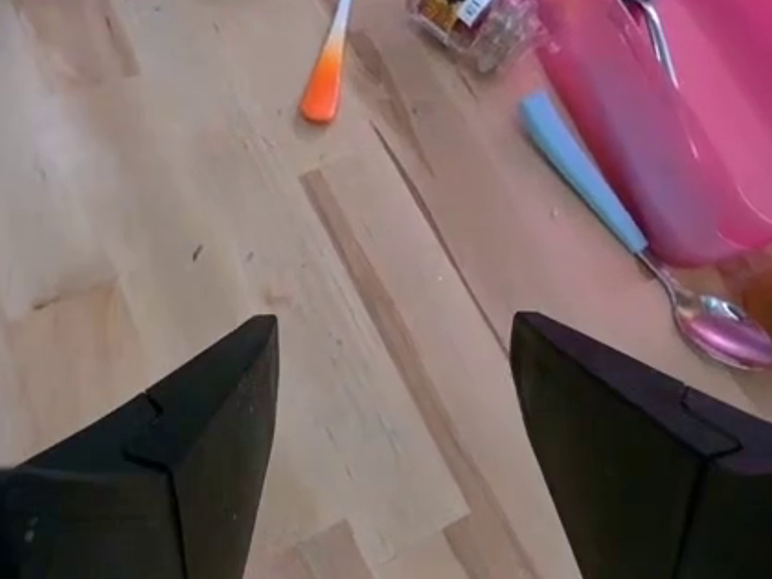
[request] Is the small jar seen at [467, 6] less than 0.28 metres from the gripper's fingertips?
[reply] Yes
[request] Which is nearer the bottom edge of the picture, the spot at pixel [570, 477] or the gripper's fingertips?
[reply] The spot at pixel [570, 477]
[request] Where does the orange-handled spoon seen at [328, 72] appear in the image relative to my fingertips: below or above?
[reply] Above
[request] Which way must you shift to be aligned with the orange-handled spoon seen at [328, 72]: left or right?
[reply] Left
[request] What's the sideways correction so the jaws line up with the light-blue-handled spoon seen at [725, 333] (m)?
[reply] 0.146 metres right
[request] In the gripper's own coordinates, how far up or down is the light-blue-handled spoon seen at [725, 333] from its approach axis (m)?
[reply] 0.067 metres down
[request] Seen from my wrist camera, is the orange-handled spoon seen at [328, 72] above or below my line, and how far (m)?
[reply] 0.032 metres up
